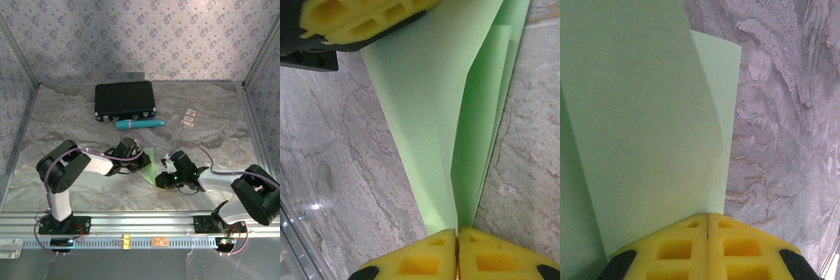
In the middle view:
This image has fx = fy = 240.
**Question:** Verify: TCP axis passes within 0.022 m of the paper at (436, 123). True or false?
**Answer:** False

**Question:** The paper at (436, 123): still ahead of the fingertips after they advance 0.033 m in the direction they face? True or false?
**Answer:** False

